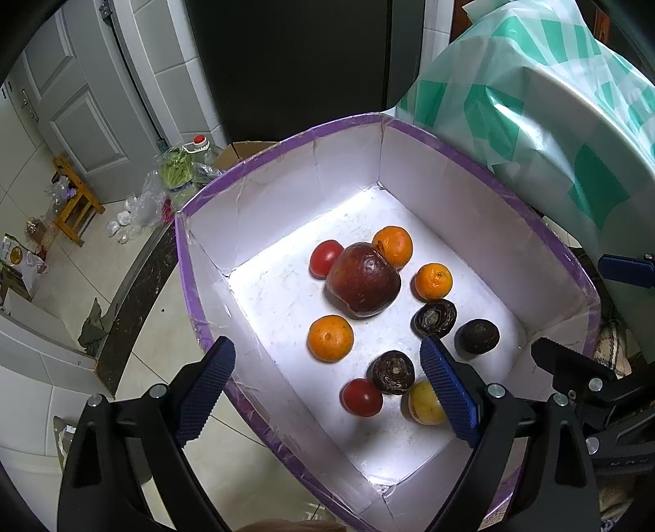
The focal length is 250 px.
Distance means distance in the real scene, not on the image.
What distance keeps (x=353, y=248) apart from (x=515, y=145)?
0.149 metres

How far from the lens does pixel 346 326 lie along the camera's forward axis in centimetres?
20.2

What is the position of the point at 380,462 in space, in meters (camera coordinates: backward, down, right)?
(-0.165, 0.162, 0.044)

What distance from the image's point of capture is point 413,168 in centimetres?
23.7

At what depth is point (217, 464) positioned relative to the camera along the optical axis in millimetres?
472

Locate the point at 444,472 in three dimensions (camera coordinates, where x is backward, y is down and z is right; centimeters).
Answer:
(-12.8, 15.0, 8.6)

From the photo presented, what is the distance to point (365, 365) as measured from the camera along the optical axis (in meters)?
0.208

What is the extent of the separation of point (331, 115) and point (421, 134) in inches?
18.92

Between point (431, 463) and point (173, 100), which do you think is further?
point (173, 100)

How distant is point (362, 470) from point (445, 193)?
0.265 m

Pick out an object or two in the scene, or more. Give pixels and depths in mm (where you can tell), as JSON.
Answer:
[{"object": "orange", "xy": [330, 338], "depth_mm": 194}, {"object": "big dark red apple", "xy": [363, 279], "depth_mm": 191}, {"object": "wooden stool", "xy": [74, 201]}, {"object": "yellow fruit", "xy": [424, 403], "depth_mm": 163}]

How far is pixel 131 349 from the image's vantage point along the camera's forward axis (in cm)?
64.3

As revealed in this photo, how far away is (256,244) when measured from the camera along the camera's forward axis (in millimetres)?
256

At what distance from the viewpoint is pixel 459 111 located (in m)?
0.157

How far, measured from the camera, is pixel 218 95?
1.939ft

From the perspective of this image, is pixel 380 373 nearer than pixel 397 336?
Yes

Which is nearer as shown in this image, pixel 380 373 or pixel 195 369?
pixel 195 369

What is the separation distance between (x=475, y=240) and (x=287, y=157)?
19.6cm
